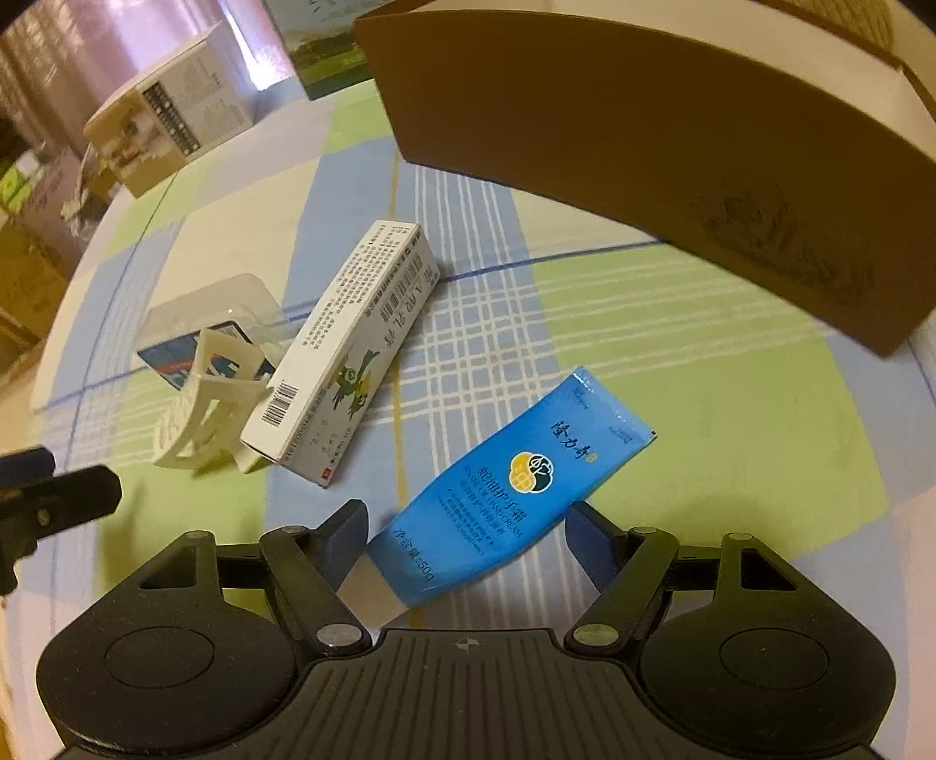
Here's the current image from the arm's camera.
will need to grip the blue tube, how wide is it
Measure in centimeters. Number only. 4.3
